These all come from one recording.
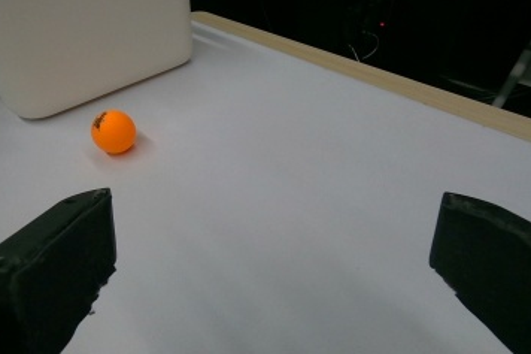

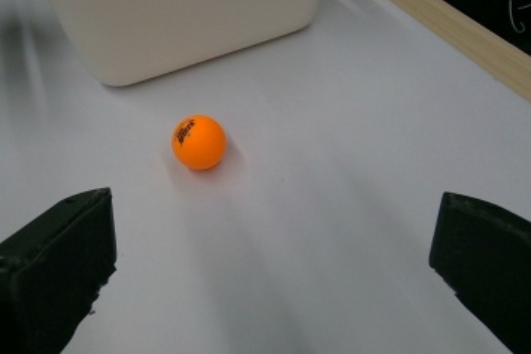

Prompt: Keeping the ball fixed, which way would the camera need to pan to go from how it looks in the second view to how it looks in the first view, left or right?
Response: right

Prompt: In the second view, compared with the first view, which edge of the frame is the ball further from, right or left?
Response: left

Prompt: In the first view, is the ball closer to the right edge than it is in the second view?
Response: no

